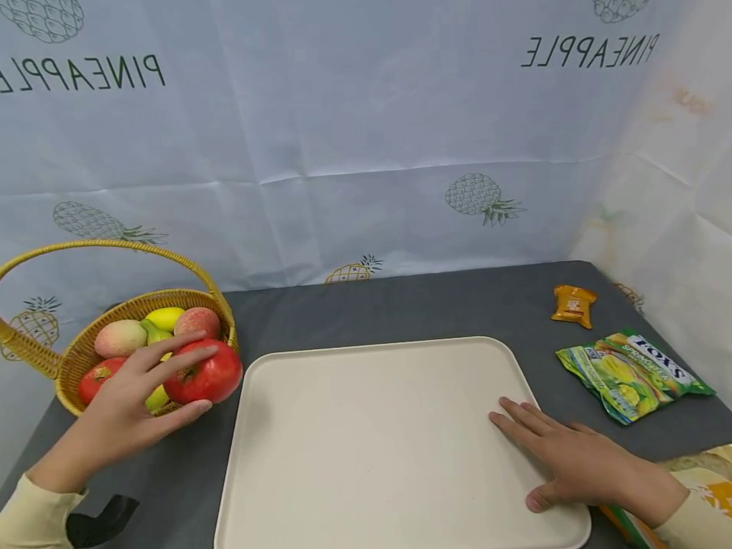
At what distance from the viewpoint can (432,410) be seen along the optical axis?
0.51 metres

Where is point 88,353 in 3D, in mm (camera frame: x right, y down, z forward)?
(-440, 138, 545)

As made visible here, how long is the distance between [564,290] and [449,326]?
0.792 feet

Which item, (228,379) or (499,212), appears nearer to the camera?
(228,379)

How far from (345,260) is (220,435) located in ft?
1.28

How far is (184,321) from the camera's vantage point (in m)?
0.56

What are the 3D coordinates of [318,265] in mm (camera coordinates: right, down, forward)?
(-95, -21, 690)

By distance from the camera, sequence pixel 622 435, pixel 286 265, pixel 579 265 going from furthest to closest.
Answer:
pixel 579 265
pixel 286 265
pixel 622 435

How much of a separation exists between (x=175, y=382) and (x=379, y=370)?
0.30 meters

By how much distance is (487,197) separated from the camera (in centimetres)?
61.3

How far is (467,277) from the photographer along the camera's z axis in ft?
2.45

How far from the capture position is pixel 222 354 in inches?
15.18

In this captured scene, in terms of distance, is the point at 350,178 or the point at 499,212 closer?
the point at 350,178

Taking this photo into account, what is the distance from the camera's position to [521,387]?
20.90 inches

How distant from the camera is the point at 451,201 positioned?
2.018 ft

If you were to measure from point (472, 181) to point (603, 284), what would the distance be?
14.73 inches

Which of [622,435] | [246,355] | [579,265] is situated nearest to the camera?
[622,435]

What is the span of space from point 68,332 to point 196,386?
0.50 meters

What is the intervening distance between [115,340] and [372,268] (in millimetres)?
460

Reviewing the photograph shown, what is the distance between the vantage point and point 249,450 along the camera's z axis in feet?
1.56

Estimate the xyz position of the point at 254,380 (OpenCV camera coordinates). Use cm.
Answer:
(-17.7, 18.7, 55.1)

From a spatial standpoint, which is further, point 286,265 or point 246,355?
point 286,265

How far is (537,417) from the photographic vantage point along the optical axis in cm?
47.5
